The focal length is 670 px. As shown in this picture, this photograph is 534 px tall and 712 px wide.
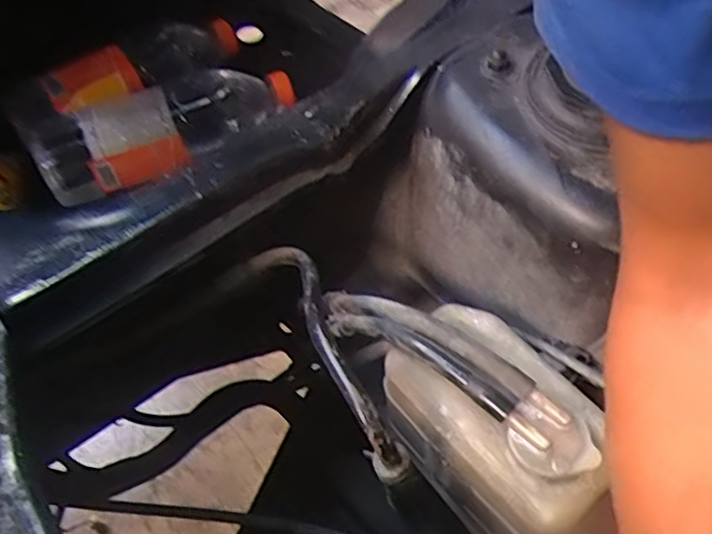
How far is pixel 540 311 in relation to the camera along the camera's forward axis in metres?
0.40

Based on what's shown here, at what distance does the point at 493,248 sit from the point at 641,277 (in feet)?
0.41

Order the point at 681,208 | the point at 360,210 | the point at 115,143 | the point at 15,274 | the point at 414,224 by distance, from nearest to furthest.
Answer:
the point at 681,208 → the point at 15,274 → the point at 414,224 → the point at 360,210 → the point at 115,143

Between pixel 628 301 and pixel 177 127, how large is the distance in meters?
0.46

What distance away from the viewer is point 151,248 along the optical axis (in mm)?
341

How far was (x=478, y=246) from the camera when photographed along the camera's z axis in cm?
41.9

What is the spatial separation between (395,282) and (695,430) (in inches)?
10.69

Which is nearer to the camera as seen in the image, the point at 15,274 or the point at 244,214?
the point at 15,274

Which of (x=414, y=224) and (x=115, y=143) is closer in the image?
(x=414, y=224)

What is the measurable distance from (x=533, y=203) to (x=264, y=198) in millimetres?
146

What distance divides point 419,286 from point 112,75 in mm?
384

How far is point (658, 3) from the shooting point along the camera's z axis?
20.8 centimetres

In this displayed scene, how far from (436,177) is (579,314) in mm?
120

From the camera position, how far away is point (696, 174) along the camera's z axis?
0.24m

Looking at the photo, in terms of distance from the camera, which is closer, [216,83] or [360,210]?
[360,210]

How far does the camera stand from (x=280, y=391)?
589 millimetres

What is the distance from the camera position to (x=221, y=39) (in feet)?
2.50

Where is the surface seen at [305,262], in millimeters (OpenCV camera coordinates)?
(-29, -3, 386)

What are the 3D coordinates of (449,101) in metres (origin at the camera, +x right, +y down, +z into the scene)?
(0.055, -0.098, 0.392)

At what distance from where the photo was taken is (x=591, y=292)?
36.8cm

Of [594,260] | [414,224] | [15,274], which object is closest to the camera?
[15,274]

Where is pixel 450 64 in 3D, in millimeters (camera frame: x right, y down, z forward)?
(57, -122, 401)

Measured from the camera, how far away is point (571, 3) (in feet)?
0.75
